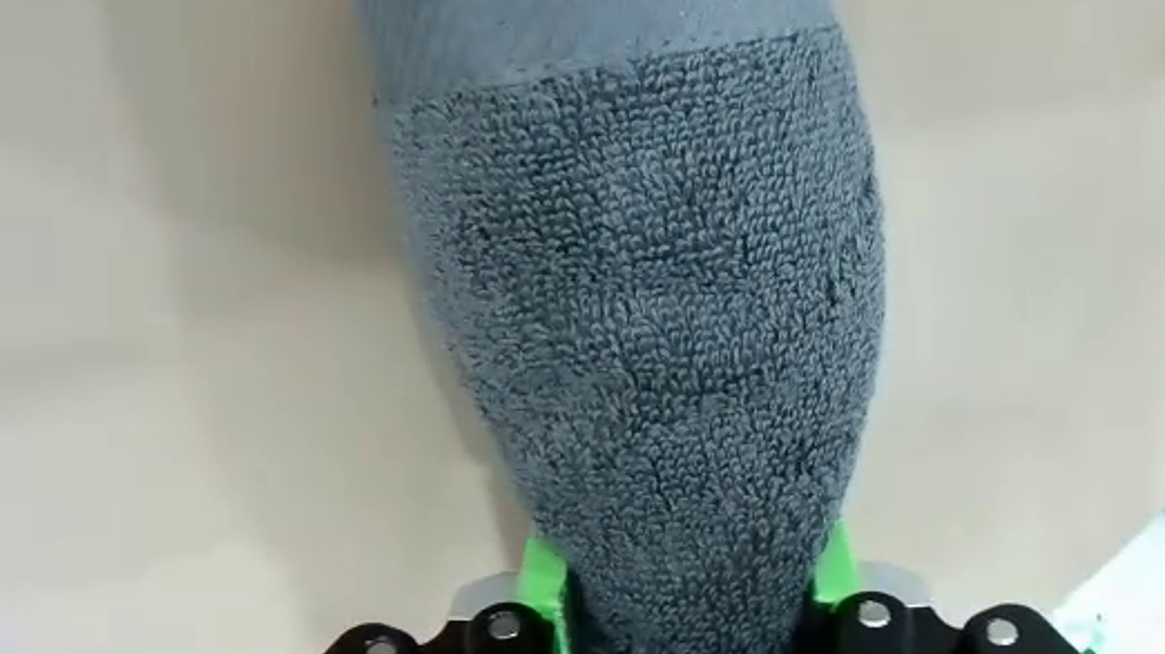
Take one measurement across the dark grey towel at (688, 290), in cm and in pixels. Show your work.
True span ~ 6.6 cm
Endpoints: (449, 348), (883, 243)
Span in the image = sqrt((883 - 449)**2 + (348 - 243)**2) = 447 px
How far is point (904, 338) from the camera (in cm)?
23.4
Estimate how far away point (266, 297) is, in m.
0.143
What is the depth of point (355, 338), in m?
0.153
